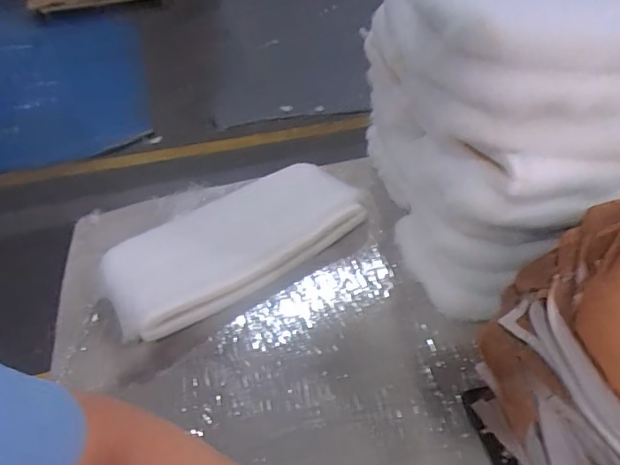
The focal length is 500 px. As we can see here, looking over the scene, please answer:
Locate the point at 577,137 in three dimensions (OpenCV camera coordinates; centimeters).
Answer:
(31.1, -11.0, 57.4)

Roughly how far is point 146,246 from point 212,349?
22.4cm

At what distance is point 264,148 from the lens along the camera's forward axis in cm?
253.7

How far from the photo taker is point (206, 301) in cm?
80.1

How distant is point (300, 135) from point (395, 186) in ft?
5.630

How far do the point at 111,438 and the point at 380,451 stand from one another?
410 mm

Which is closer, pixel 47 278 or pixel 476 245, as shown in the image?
pixel 476 245

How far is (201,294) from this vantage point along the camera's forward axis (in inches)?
31.57

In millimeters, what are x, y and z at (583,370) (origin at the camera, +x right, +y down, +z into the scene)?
(273, 138, 495)

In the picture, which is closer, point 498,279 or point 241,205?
point 498,279

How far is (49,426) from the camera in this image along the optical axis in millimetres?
326

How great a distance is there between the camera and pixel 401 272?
0.902 m

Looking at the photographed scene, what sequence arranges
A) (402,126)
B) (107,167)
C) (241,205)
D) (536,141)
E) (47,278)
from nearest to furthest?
(536,141) → (402,126) → (241,205) → (47,278) → (107,167)

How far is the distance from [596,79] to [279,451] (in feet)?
1.956

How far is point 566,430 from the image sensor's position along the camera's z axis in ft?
1.663

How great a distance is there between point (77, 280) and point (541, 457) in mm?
757

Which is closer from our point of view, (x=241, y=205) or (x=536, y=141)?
(x=536, y=141)

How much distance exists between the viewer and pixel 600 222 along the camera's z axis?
1.843 feet

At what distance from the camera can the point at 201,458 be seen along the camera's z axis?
391mm

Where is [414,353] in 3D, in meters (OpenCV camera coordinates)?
(0.162, 0.187, 0.768)

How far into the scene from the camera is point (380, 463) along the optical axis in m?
0.663

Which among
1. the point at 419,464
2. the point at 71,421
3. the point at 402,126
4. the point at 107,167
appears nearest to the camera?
the point at 71,421

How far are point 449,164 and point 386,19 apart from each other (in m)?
0.279
